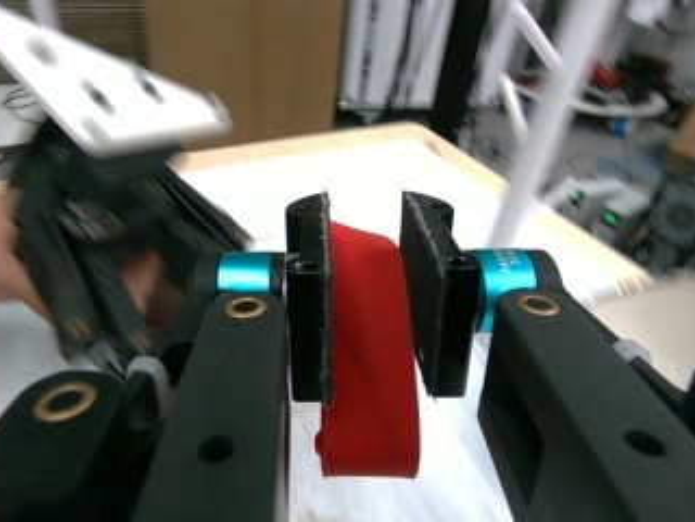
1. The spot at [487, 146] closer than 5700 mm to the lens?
Yep
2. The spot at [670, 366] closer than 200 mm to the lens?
Nope
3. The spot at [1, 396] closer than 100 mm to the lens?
Nope
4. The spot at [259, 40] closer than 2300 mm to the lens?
Yep
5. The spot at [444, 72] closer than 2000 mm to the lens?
Yep
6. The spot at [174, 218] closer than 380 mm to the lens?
Yep
